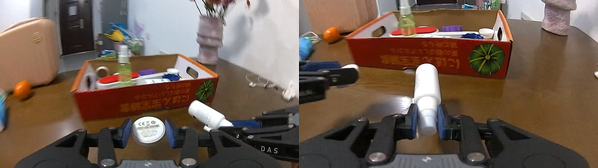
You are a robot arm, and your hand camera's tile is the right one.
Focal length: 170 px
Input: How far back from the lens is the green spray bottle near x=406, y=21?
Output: 362 millimeters
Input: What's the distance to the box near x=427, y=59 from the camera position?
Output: 294 millimeters
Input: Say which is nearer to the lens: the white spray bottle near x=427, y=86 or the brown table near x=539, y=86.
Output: the white spray bottle
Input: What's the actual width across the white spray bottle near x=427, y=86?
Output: 27 millimeters
